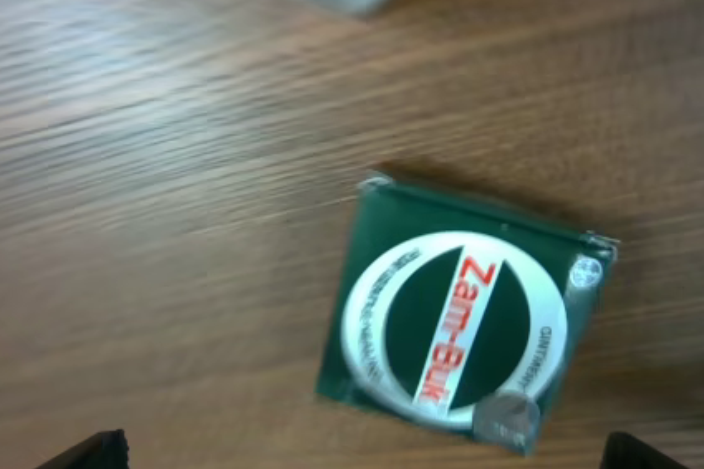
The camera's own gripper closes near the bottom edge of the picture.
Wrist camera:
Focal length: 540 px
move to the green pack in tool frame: 1.0 inches right, 0.4 inches up and 1.8 inches forward
